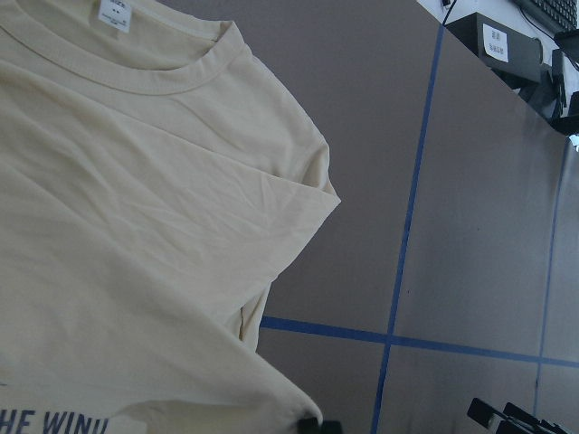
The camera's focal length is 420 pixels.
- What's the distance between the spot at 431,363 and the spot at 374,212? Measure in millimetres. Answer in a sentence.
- The spot at 431,363 and the spot at 374,212 are 214 millimetres apart.
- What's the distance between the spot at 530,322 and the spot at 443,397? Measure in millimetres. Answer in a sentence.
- The spot at 530,322 and the spot at 443,397 are 257 millimetres apart.
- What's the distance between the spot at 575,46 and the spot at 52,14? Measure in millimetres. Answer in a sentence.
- The spot at 575,46 and the spot at 52,14 are 732 millimetres apart.
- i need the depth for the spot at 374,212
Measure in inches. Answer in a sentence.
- From the lens, the spot at 374,212 is about 18.2 inches away.
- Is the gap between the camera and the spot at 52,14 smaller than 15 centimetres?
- No
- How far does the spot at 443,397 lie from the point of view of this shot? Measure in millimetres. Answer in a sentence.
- The distance between the lens and the spot at 443,397 is 538 millimetres.
